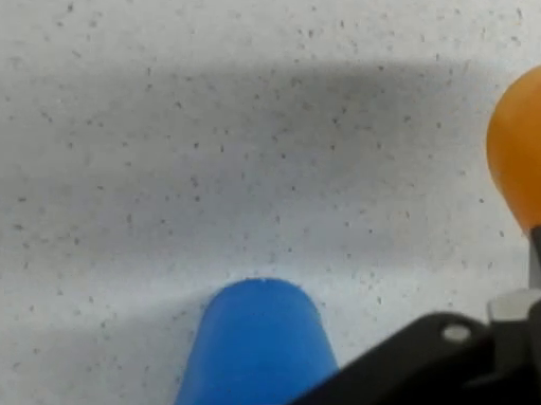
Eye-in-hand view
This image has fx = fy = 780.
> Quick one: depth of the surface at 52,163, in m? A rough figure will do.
0.35
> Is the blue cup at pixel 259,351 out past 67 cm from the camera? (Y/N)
N.
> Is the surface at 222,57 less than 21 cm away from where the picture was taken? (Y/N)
N.
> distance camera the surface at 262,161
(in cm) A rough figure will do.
35
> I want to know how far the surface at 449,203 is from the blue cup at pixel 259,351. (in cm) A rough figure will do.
13
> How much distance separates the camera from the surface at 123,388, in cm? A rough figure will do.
40
